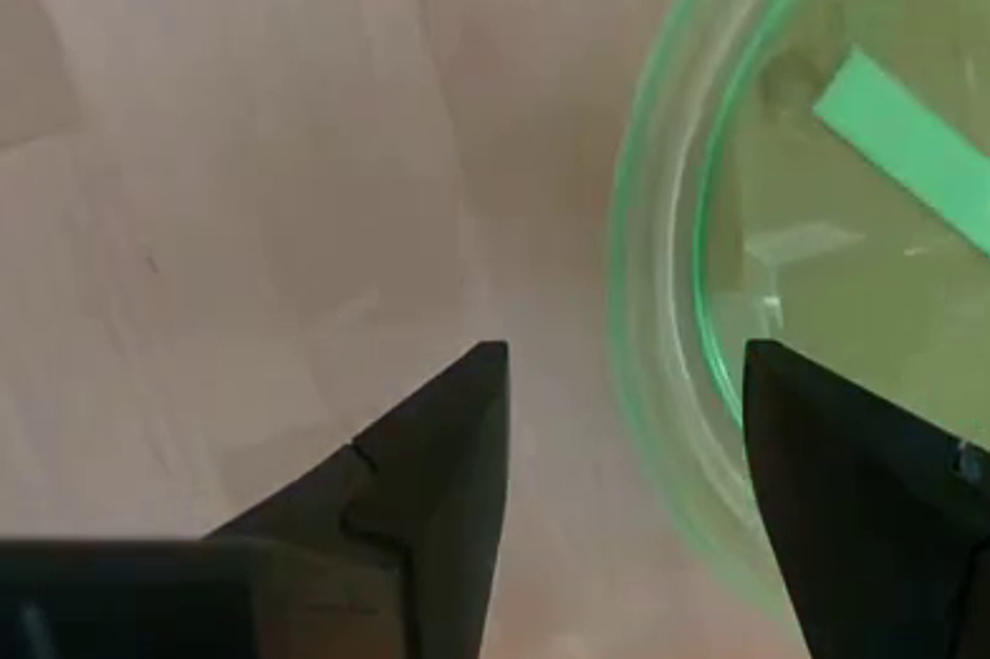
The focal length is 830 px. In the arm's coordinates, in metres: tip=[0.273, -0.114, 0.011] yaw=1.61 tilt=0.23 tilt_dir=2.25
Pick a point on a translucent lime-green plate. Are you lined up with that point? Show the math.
Translucent lime-green plate: pixel (973, 205)
Spot straight below the gripper: (586, 318)
Error right in the picture ≈ 0.068 m
Error up in the picture ≈ 0.016 m
Picture right, in the arm's axes = (cos(yaw), sin(yaw)) = (cos(1.61), sin(1.61)) = (-0.039, 0.999)
Picture up, in the arm's axes = (-sin(yaw), cos(yaw)) = (-0.999, -0.039)
Move = error right × picture right + error up × picture up = 0.068 × (-0.039, 0.999) + 0.016 × (-0.999, -0.039) = (-0.019, 0.067) m
Goal = tip + move = (0.273, -0.114) + (-0.019, 0.067) = (0.254, -0.047) m
Distance to move = √((-0.019)² + 0.067²) = 0.070 m
Lined up (within 0.02 m)? 0.070 ≥ 0.02, so no
